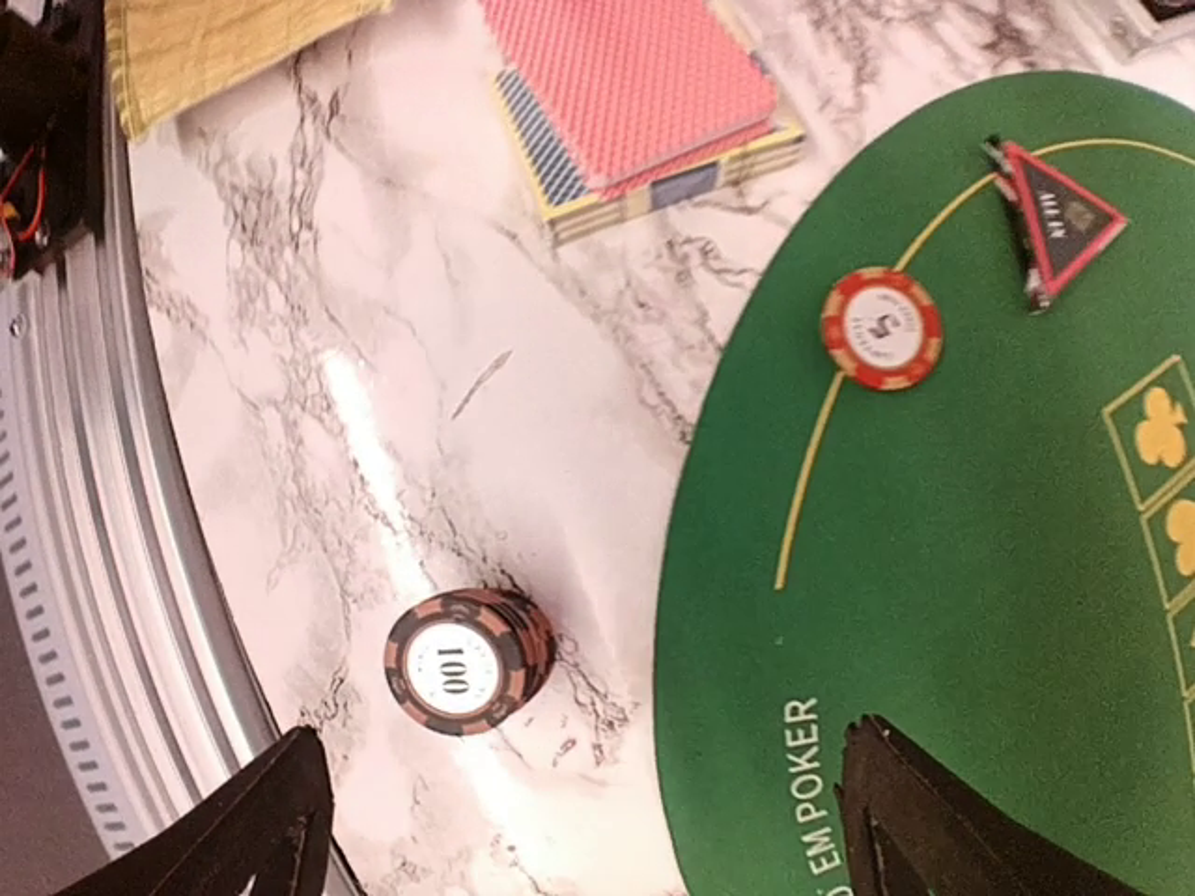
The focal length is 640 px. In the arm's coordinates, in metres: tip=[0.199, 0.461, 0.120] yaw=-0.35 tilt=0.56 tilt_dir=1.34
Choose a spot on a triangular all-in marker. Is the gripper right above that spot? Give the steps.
Triangular all-in marker: at (1072, 224)
Spot straight below the gripper: (610, 641)
Gap right in the picture: about 0.176 m
Gap up in the picture: about 0.138 m
Picture right, in the arm's axes = (cos(yaw), sin(yaw)) = (cos(-0.35), sin(-0.35)) = (0.939, -0.343)
Picture up, in the arm's axes = (-sin(yaw), cos(yaw)) = (0.343, 0.939)
Move = gap right * picture right + gap up * picture up = 0.176 * (0.939, -0.343) + 0.138 * (0.343, 0.939) = (0.213, 0.069) m
Goal = tip + move = (0.199, 0.461) + (0.213, 0.069) = (0.412, 0.530) m
Length of the move = sqrt(0.213^2 + 0.069^2) = 0.224 m
Lined up (within 0.02 m)? 0.224 >= 0.02, so no
